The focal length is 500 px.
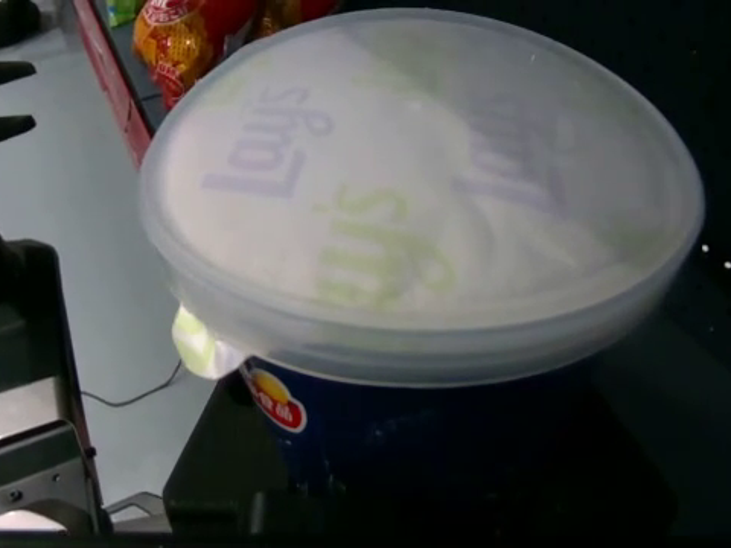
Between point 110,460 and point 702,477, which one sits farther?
point 110,460

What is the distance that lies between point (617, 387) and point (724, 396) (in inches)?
2.70

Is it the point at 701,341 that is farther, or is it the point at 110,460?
the point at 110,460

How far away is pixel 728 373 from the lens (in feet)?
1.20

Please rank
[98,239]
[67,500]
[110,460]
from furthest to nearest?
[98,239], [110,460], [67,500]

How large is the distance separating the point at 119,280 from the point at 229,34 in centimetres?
116.7

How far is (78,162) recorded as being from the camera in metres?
1.89

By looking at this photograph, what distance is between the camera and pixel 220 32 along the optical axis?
57.5cm

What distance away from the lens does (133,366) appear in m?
1.34

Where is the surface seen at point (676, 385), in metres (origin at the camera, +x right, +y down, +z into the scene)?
(0.220, 0.080, 0.363)

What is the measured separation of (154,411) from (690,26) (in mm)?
1309

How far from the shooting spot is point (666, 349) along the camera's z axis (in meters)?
0.38

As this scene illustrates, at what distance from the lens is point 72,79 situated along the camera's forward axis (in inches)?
89.39

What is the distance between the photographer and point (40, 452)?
45.9 cm

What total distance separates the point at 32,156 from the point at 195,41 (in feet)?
5.83

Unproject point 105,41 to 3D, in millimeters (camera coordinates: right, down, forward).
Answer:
(-368, -329, 691)

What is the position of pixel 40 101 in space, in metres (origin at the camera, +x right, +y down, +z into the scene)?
(-1.455, -0.773, 2.171)

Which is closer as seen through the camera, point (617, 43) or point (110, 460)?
point (617, 43)

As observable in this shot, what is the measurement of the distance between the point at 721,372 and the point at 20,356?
0.63 metres

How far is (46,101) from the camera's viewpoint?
216.9 centimetres

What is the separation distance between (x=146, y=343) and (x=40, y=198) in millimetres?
833

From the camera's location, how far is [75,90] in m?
2.21

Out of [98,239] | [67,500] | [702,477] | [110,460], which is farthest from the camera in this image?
[98,239]
